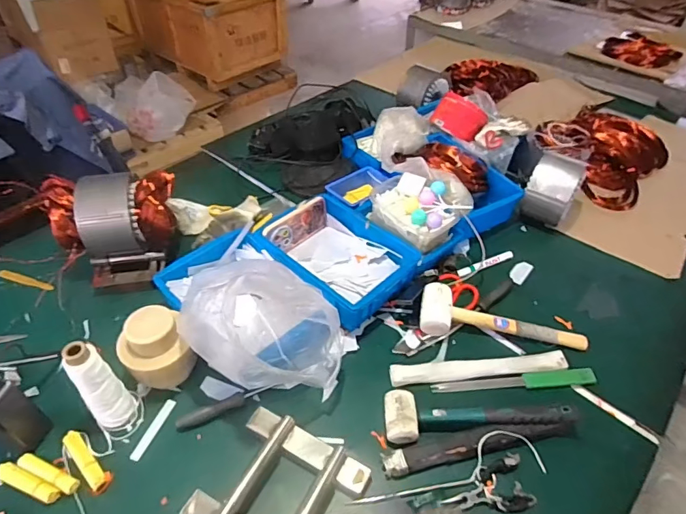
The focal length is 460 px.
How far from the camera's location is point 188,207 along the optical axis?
40.58 inches

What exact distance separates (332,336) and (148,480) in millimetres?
331

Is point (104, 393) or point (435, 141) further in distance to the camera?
point (435, 141)

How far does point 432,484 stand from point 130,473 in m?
0.429

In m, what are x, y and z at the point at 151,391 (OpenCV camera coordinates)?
(-0.311, 0.218, 0.739)

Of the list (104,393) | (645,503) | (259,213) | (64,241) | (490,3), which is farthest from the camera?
(490,3)

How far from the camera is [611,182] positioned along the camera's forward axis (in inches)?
46.37

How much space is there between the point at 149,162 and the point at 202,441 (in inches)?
74.69

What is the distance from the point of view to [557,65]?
166.1cm

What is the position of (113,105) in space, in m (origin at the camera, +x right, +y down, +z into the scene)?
(-1.210, -0.796, 2.398)

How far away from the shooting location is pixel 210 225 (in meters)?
0.962

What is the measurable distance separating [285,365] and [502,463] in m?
0.345

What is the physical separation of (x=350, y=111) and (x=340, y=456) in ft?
2.975

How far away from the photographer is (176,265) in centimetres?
84.7

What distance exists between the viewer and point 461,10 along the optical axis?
1.877 m

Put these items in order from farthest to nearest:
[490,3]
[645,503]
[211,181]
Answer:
[490,3] > [645,503] > [211,181]

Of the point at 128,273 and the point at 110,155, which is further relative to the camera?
the point at 110,155

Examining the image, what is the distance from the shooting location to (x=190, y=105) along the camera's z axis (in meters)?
2.364

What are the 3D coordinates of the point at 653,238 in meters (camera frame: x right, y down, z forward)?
(0.731, -0.044, 1.074)

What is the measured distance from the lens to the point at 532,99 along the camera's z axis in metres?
1.410

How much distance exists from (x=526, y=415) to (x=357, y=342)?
0.952 feet

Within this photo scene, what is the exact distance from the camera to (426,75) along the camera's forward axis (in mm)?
1256

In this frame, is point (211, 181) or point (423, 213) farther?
point (211, 181)
